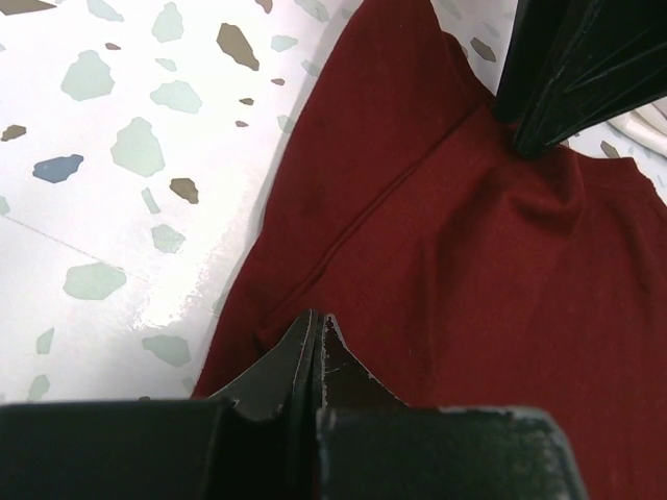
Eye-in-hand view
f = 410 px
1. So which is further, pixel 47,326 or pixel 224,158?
pixel 224,158
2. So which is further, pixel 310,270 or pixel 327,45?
pixel 327,45
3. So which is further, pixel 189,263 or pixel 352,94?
pixel 352,94
